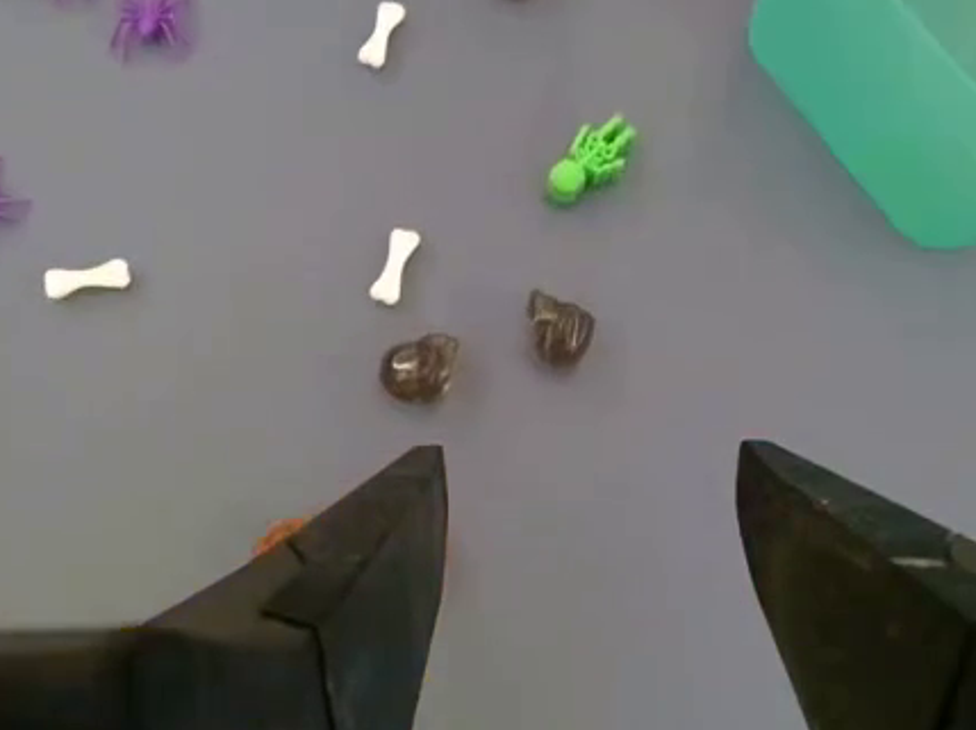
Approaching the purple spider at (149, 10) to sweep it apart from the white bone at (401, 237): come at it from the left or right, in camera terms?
Right.

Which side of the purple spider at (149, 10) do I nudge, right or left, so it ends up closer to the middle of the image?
Left.

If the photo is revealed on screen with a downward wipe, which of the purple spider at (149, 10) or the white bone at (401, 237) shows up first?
The purple spider.

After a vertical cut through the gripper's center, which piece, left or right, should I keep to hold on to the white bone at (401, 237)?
Left.

